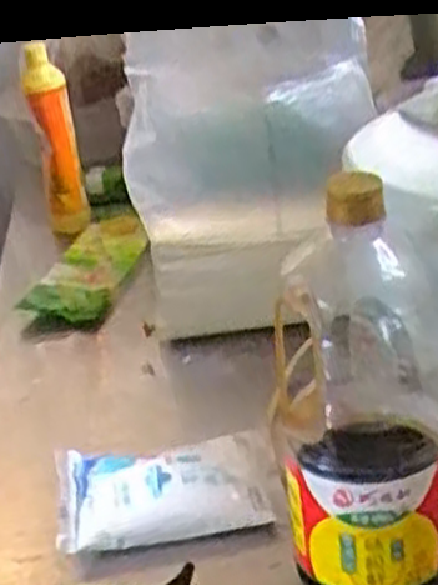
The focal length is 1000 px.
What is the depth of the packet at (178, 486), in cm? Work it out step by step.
Endpoints: (59, 503), (262, 483)
True span: about 16.1 cm
Span in the image = sqrt((262 - 59)^2 + (503 - 483)^2) = 204 px
Depth = focal length * true span / span in the image = 1000 * 16.1 / 204 = 78.9 cm
